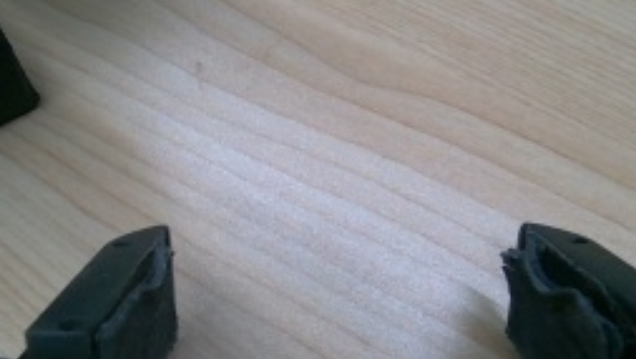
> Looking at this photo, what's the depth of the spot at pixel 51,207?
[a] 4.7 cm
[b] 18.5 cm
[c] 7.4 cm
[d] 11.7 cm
d
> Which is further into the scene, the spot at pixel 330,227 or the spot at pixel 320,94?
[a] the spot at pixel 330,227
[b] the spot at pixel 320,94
b
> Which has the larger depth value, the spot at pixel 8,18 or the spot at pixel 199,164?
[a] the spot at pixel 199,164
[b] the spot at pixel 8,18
b
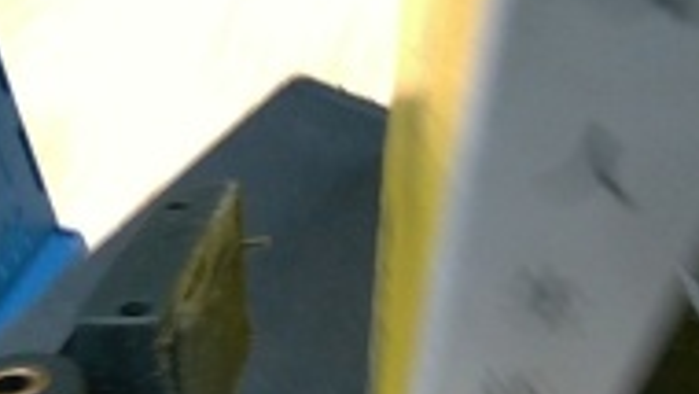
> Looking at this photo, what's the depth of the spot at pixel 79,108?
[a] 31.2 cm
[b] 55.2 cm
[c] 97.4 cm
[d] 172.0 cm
a
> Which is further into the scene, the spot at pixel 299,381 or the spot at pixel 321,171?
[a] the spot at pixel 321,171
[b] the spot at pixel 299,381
a
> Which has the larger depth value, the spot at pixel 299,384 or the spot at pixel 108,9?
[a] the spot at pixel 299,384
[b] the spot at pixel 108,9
b
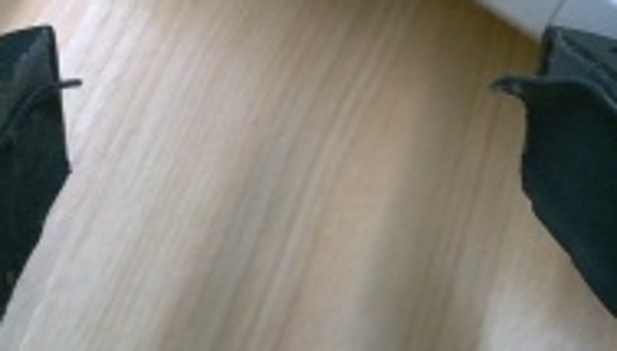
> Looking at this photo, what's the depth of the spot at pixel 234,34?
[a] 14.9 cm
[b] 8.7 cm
a
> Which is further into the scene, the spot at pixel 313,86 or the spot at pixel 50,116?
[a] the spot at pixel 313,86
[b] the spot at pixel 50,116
a
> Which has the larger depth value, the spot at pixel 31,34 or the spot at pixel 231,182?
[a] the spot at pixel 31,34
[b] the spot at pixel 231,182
b
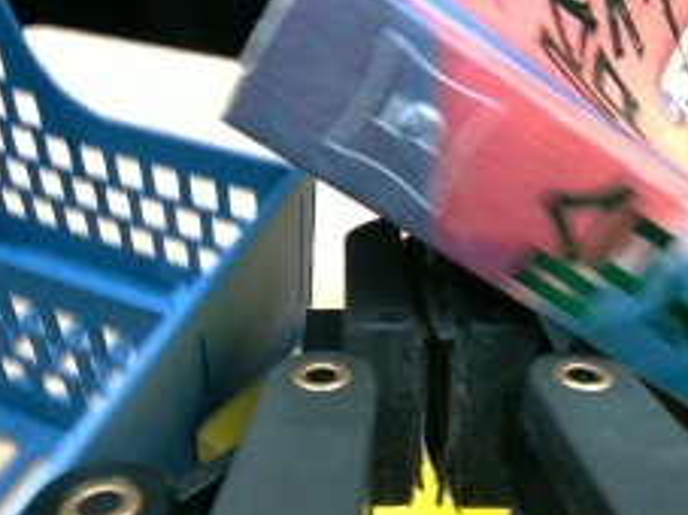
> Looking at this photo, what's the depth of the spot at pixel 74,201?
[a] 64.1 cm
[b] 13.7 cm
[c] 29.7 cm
c
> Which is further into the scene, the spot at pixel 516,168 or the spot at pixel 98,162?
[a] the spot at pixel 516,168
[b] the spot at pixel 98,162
b
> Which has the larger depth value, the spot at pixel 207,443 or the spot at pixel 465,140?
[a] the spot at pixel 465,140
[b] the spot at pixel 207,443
b
